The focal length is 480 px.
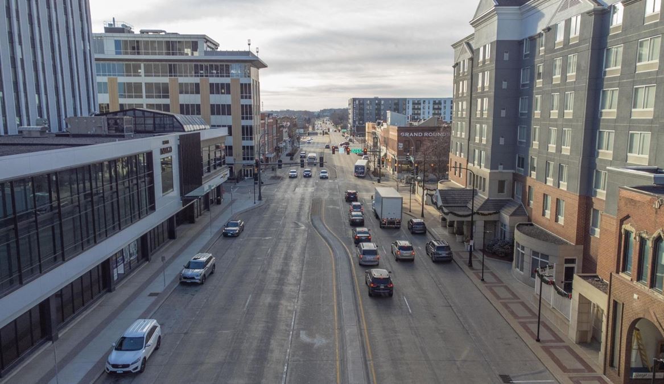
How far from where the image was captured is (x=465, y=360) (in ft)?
74.2

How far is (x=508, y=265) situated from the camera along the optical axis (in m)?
38.4

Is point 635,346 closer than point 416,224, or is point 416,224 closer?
point 635,346

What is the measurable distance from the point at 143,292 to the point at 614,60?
33387 millimetres

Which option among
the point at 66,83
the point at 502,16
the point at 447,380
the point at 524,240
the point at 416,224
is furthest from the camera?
the point at 66,83

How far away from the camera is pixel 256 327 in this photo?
26.0m

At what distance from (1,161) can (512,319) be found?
26.7 m

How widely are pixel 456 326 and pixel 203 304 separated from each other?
1526 cm

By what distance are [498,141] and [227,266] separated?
26162 millimetres

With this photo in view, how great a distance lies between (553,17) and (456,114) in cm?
2074

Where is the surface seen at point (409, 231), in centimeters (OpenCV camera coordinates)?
(824, 415, 5044)

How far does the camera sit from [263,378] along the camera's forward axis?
20.7m

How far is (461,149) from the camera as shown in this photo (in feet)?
174

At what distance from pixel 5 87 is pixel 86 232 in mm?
29512

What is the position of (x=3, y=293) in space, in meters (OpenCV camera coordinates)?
(-13.77, 4.27, 20.00)

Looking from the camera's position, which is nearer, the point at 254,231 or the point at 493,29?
the point at 493,29

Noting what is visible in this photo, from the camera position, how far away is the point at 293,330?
25.7 metres

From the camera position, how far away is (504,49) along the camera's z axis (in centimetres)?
4203

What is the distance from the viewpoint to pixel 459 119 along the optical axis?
178 feet

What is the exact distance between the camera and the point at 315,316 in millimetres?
27750

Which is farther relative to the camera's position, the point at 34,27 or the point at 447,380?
the point at 34,27

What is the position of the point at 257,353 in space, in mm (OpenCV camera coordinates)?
(-3604, 7813, 23062)

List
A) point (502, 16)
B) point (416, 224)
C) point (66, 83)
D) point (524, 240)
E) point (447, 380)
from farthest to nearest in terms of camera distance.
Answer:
point (66, 83)
point (416, 224)
point (502, 16)
point (524, 240)
point (447, 380)
